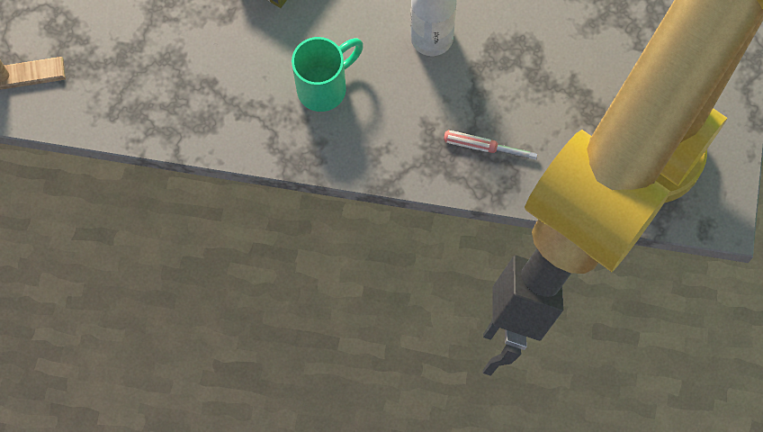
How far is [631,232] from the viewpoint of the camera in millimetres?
1391

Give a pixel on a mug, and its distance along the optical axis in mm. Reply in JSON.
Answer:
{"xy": [321, 67], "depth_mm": 1873}

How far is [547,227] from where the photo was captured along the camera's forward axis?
1.456 metres

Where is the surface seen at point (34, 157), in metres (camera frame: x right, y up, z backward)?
(-0.662, 0.111, -2.716)

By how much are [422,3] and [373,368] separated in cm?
98.7

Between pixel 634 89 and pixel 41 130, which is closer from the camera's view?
pixel 634 89

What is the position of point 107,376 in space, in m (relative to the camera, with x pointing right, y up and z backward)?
(-0.497, -0.292, -2.585)

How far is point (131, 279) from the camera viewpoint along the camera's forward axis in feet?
8.662

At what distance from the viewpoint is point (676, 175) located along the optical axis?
170.6cm

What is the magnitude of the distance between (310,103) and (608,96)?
0.389 m

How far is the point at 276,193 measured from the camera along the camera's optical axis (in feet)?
8.821

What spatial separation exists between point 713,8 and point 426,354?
1369 millimetres

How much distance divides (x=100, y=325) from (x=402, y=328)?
0.555 m

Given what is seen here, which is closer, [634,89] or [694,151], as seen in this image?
[634,89]

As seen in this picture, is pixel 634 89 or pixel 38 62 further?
pixel 38 62

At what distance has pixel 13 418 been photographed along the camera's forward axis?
256.4 centimetres

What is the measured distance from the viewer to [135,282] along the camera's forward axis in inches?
103.88

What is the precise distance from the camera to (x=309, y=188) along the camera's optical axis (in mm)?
1837
